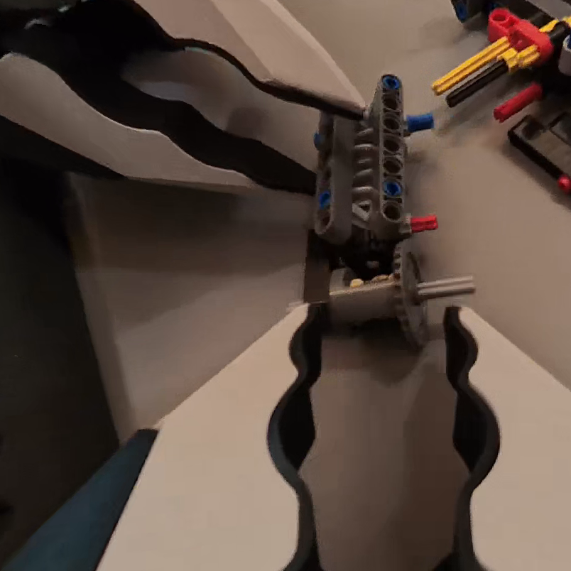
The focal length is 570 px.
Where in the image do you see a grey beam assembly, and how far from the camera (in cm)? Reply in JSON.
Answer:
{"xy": [366, 177], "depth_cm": 16.8}

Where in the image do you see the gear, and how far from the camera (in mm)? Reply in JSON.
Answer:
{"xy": [407, 295], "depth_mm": 150}

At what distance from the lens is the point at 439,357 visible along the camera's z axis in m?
0.16

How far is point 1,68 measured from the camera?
0.19 meters

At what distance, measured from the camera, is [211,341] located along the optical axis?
191 millimetres

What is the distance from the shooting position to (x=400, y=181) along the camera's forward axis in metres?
0.17
